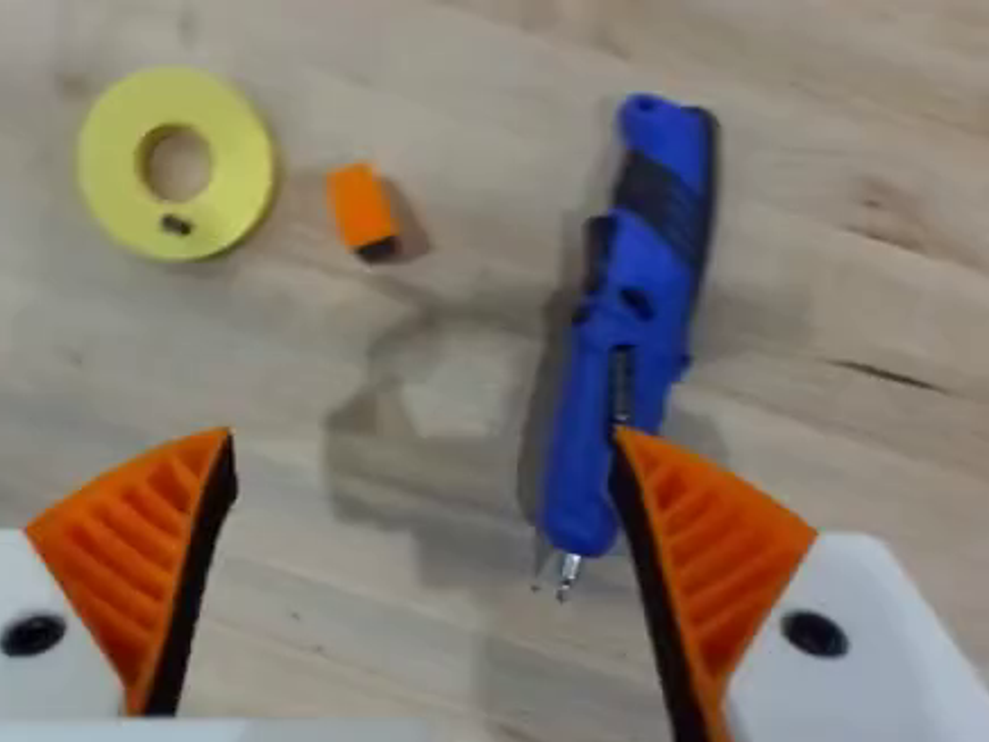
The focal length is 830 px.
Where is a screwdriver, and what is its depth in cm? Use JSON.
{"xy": [629, 318], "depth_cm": 35.9}
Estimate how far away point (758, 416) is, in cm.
40.1
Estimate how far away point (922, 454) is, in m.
0.401
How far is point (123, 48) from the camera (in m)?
0.391
